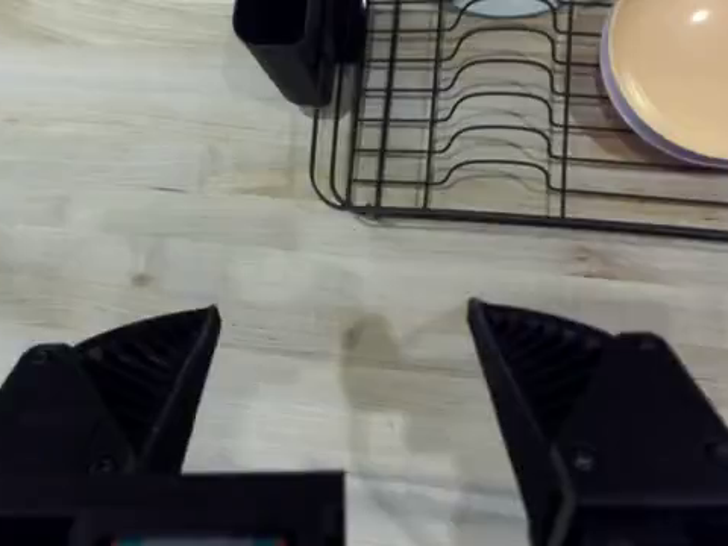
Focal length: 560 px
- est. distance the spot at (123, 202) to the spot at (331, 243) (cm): 19.7
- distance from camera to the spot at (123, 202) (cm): 49.9
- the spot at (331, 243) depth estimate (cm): 48.1
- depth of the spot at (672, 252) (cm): 46.0
